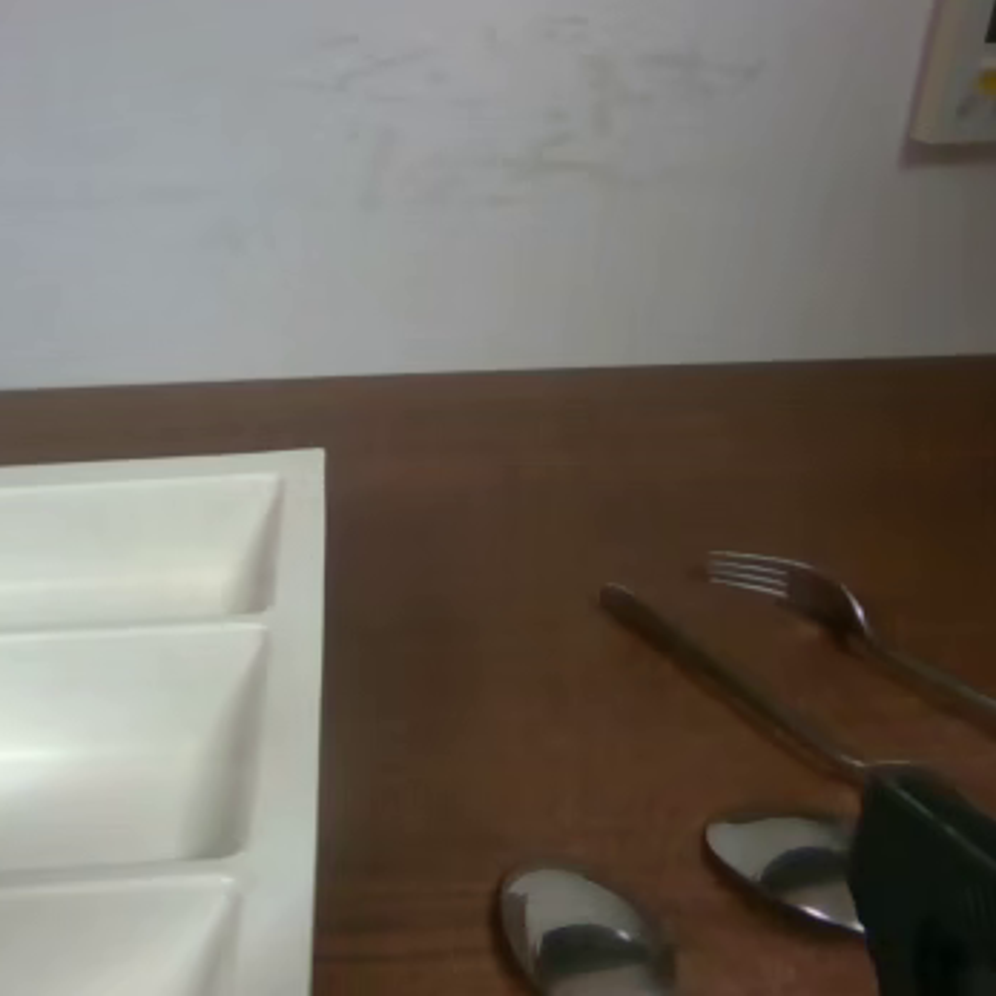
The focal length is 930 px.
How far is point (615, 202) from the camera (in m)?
0.57
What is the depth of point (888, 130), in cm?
54.7
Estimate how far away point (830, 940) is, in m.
0.27
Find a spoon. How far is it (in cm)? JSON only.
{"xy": [592, 951], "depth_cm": 26.3}
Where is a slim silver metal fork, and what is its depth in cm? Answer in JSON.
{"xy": [779, 578], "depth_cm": 41.0}
